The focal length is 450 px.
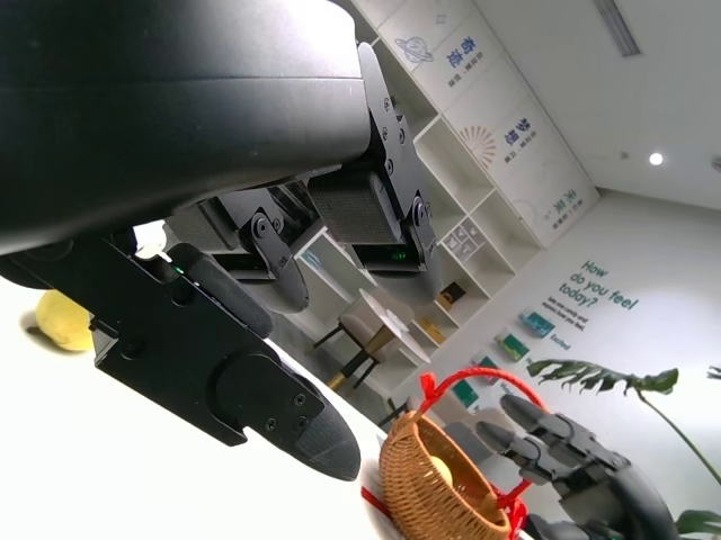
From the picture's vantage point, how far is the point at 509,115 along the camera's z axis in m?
3.726

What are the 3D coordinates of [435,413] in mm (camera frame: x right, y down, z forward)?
(528, 1102, 3418)

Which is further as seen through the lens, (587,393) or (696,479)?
(587,393)

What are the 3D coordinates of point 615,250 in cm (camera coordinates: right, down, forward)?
(197.4, -15.7, 351.6)

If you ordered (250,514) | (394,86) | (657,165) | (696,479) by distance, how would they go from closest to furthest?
(250,514), (696,479), (657,165), (394,86)

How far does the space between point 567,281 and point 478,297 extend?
0.844 meters

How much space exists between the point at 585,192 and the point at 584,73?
1277 millimetres

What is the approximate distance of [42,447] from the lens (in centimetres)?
25.0

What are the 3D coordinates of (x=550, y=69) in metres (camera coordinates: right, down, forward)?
(1.361, -1.491, 3.281)

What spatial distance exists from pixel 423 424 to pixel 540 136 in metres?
3.766

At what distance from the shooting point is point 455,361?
3.950 m

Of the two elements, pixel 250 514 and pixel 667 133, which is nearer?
pixel 250 514

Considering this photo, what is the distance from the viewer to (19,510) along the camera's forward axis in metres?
0.217

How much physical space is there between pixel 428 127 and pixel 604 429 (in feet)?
8.494

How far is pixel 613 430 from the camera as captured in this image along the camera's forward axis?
2.654 metres

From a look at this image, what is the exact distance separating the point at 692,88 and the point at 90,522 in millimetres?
3206

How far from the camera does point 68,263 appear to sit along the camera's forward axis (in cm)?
7.5

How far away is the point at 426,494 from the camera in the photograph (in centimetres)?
46.6

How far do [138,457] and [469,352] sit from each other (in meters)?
3.814

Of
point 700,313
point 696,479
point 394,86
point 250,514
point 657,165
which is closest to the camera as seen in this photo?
point 250,514

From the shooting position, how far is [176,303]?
0.089 meters

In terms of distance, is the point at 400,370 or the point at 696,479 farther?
the point at 400,370

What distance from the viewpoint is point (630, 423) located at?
261.3 cm
